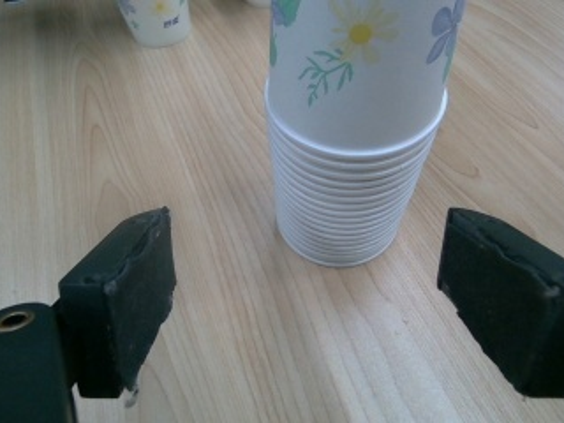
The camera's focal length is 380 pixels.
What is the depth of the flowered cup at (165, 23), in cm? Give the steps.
True span: about 5.2 cm
Endpoints: (127, 23), (189, 23)
Span in pixels = 189 - 127 = 62 px
Depth = focal length * true span / span in pixels = 380 * 5.2 / 62 = 31.9 cm
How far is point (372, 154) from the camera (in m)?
0.14
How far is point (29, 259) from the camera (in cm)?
23.1
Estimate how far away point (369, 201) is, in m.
0.16
